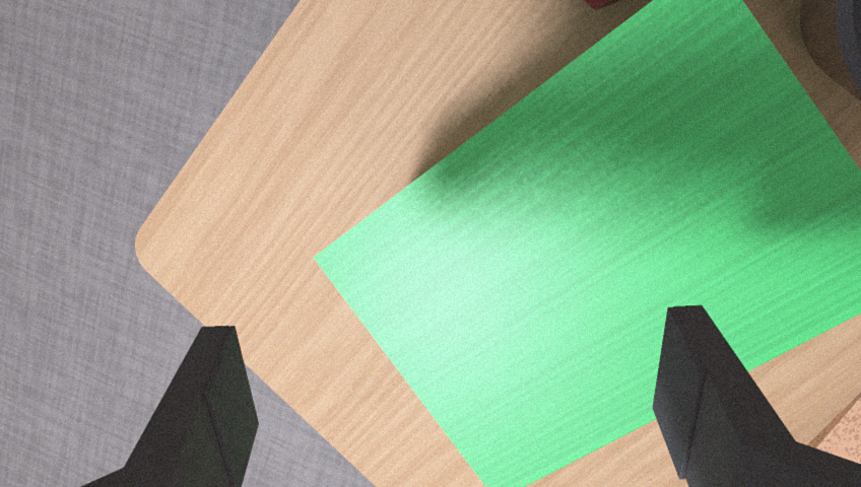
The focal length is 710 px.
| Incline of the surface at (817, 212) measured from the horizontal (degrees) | 0 |
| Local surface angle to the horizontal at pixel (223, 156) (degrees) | 0 |
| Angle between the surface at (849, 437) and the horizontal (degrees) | 9 |
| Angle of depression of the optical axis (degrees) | 69 |
